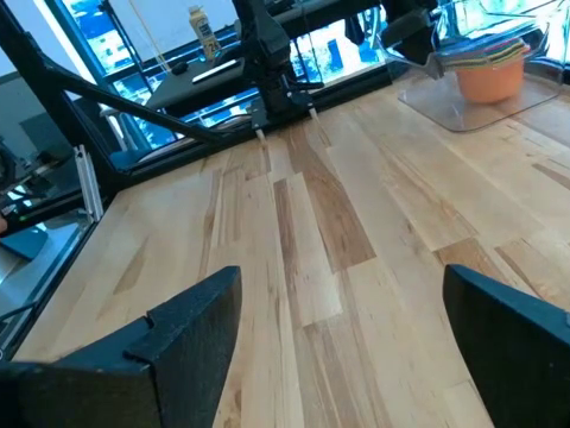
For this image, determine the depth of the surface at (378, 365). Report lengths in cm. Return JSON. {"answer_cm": 25.9}
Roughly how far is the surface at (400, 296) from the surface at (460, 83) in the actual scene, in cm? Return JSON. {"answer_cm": 31.5}
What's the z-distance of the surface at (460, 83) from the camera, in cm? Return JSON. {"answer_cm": 47.0}
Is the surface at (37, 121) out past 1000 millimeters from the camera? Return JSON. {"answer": true}
